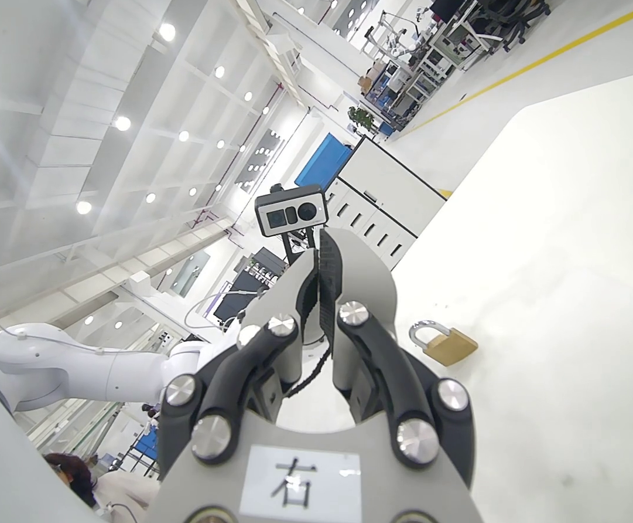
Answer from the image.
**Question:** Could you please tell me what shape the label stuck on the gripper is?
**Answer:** The label on the gripper is roughly rectangular.

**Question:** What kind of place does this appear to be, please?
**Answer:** A large, bright indoor lab or workshop

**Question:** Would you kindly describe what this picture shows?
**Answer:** A tilted view from a robot's wrist shows its grey and black gripper beside a white tabletop with a brass padlock on it, with a white robot arm, cabinets and equipment in a large, brightly lit room behind.

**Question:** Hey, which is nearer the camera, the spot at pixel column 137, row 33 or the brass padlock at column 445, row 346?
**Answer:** the brass padlock at column 445, row 346

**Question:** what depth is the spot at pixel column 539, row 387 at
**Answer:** approximately 21.4 centimeters

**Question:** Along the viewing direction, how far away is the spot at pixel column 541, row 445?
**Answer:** approximately 19.0 centimeters

